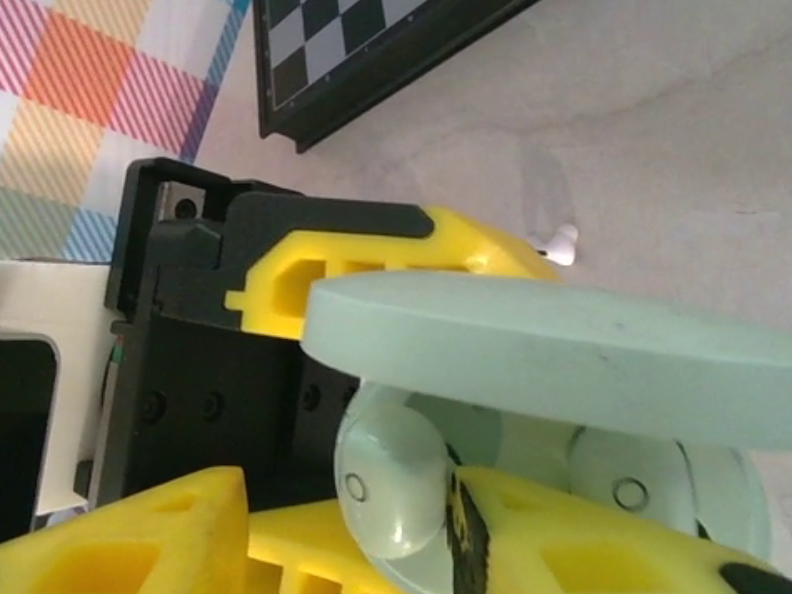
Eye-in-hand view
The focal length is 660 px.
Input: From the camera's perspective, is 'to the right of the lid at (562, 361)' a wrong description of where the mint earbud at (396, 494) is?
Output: yes
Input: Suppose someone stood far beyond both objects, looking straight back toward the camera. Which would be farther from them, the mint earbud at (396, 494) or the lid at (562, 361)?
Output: the lid
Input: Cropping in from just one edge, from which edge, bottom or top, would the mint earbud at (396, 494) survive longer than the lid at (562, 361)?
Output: top
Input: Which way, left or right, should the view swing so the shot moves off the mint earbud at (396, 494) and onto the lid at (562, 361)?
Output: right
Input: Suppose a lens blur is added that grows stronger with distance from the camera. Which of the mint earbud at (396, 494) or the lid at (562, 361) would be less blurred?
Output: the lid
